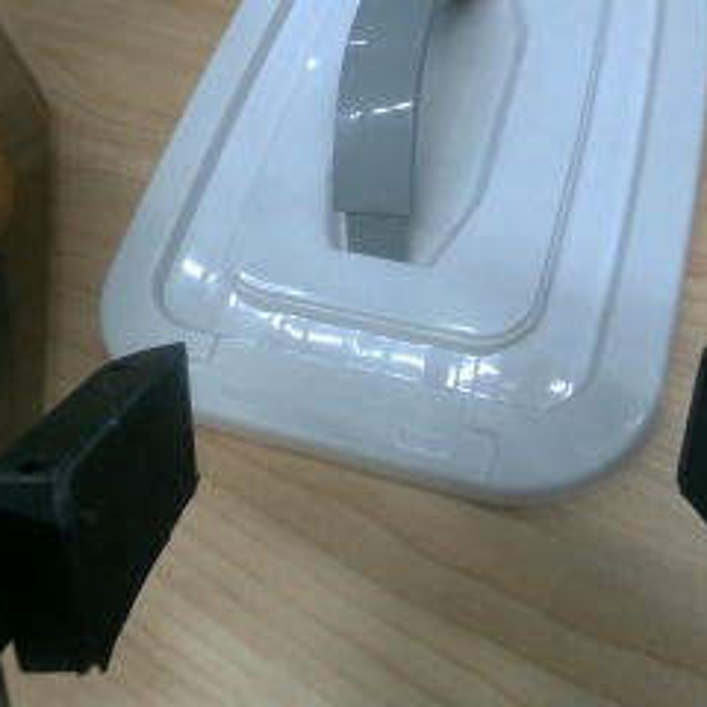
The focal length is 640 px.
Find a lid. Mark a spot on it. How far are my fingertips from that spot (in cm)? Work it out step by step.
Where the fingertips would meet: pixel (423, 390), depth: about 11.2 cm
Lid: pixel (443, 296), depth: about 18.7 cm
Forward = object depth - fingertip depth = 18.7 - 11.2 = 7.5 cm
Right of the fingertips: about 1.2 cm
Down from the fingertips: about -2.3 cm
Straight-line distance = sqrt(forward^2 + right^2 + down^2) = sqrt(7.5^2 + 1.2^2 + (-2.3)^2) = 7.9 cm
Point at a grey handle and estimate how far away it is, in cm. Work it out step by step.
Location: (390, 136)
Edges: (337, 123), (413, 131)
Apparent span = sqrt((413 - 337)^2 + (131 - 123)^2) = 76 px
Real span: about 2.2 cm
Depth = focal length * real span / apparent span = 640 * 2.2 / 76 = 18.5 cm
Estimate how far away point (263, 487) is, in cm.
18.0
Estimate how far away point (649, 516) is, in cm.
16.5
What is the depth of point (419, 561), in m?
0.17
